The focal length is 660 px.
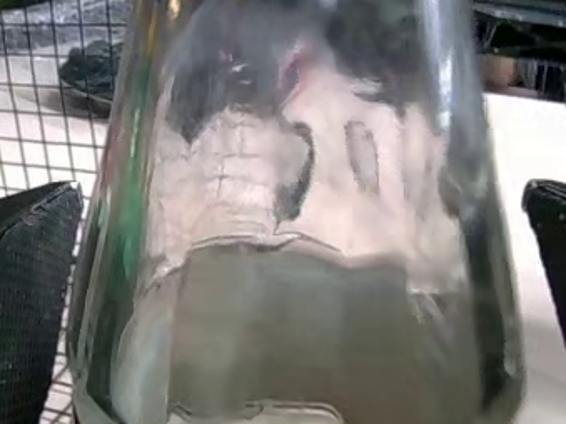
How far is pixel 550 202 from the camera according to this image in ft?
0.32

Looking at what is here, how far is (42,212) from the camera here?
0.08 m

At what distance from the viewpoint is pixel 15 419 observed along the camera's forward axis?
7.2cm

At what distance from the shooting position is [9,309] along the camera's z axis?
0.232 feet

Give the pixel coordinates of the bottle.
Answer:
(294,172)

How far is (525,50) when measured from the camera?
0.17 m

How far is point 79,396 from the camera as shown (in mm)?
72

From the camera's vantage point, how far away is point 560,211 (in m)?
0.09
